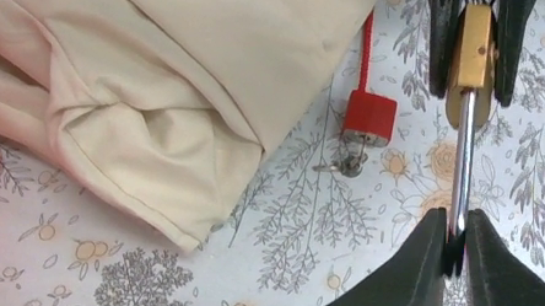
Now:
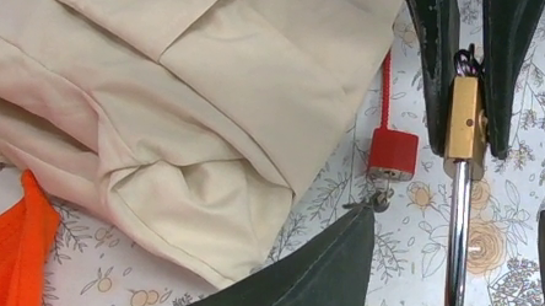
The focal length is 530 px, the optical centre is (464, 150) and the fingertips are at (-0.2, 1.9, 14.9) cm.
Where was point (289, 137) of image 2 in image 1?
[262, 89]
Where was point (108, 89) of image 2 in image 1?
[64, 18]
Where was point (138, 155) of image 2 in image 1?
[95, 94]
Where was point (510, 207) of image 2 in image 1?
[484, 182]
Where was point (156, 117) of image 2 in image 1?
[118, 54]
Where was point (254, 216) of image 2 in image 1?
[220, 171]
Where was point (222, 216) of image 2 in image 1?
[185, 168]
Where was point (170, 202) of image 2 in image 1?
[128, 147]
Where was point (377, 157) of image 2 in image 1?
[352, 120]
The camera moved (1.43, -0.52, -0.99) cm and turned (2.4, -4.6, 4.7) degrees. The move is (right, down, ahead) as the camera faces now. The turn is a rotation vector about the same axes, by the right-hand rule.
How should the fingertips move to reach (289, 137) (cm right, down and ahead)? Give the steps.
Same point in image 1: (262, 89)
Lens distortion: small
Without the rotation = (262, 89) rotated by (-2.4, 4.6, -4.7) degrees = (307, 127)
Parallax in x = 307 − 289 = 18 px
Pixels from centre = 307 − 464 = -157 px
Depth = (focal length × move right − pixels from centre × move ahead) / parallax = (530 × 1.43 − (-157) × (-0.99)) / 18 = (757.9 − 155.43) / 18 = 602.47 / 18 = 33.5 cm
Right of the camera = (x − centre x) × depth / focal length = (289 − 464) × 33.5 / 530 = -11.1 cm
Down from the camera = (y − centre y) × depth / focal length = (137 − 150) × 33.5 / 530 = -0.8 cm
From the fingertips = (right, down, depth) − fingertips = (-11.1, -0.8, 33.5) − (-0.2, 1.9, 14.9) = (-10.9, -2.7, 18.6) cm
Would closing now pinch that exact spot? no
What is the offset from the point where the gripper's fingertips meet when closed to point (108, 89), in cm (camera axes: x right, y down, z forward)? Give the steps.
Same point in image 1: (64, 18)
Lens distortion: small
Without the rotation = (64, 18) rotated by (-2.4, 4.6, -4.7) degrees = (122, 77)
Parallax in x = 122 − 108 = 14 px
Pixels from centre = 122 − 464 = -342 px
Depth = (focal length × move right − pixels from centre × move ahead) / parallax = (530 × 1.43 − (-342) × (-0.99)) / 14 = (757.9 − 338.58) / 14 = 419.32 / 14 = 30.0 cm
Right of the camera ≈ -20.4 cm
Down from the camera ≈ -3.5 cm
From the fingertips = (right, down, depth) − fingertips = (-20.4, -3.5, 30.0) − (-0.2, 1.9, 14.9) = (-20.2, -5.4, 15.1) cm
Would closing now pinch that exact spot? no
